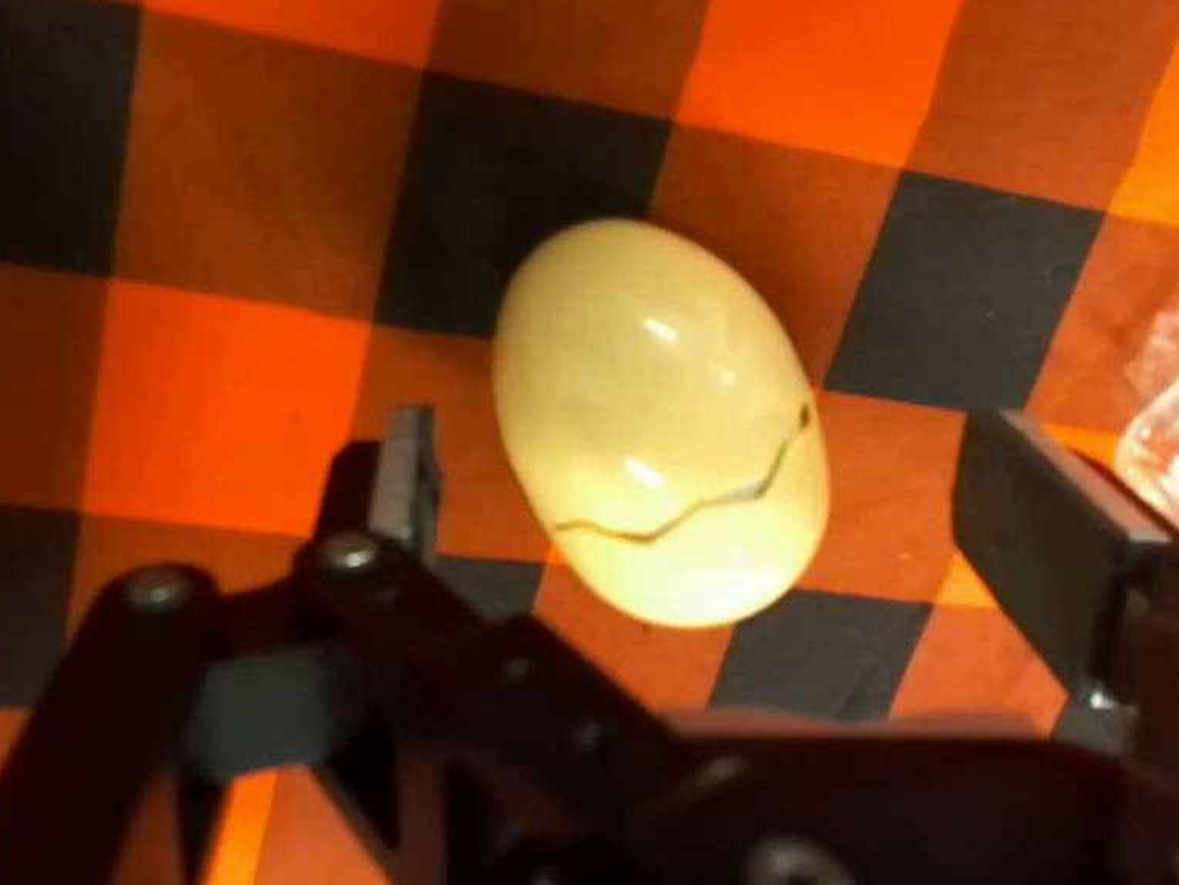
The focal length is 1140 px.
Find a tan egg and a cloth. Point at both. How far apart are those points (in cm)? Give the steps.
Tan egg: at (657, 419), depth ≈ 15.3 cm
Cloth: at (79, 93), depth ≈ 15.8 cm
Offset in the image plane ≈ 9.1 cm
Depth offset = 15.8 - 15.3 = 0.5 cm
Distance = √(offset in the image plane² + depth offset²) = √(9.1² + 0.5²) = 9.1 cm
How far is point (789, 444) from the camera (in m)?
0.158
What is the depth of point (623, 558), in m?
0.159
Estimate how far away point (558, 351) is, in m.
0.157
